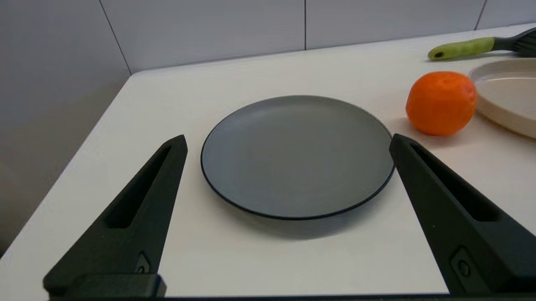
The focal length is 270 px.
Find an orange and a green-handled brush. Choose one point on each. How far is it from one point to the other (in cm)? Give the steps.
Orange: pixel (441, 98), depth ≈ 30.5 cm
Green-handled brush: pixel (520, 43), depth ≈ 48.9 cm
Gap across the image ≈ 29.4 cm
Depth gap = 48.9 - 30.5 = 18.4 cm
Straight-line distance = √(gap across the image² + depth gap²) = √(29.4² + 18.4²) = 34.7 cm
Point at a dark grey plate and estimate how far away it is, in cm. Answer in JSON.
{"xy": [296, 161], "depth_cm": 32.0}
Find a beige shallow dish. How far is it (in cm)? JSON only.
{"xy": [503, 78], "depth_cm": 42.5}
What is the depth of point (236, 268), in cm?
22.9
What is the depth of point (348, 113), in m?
0.37
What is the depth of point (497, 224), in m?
0.07
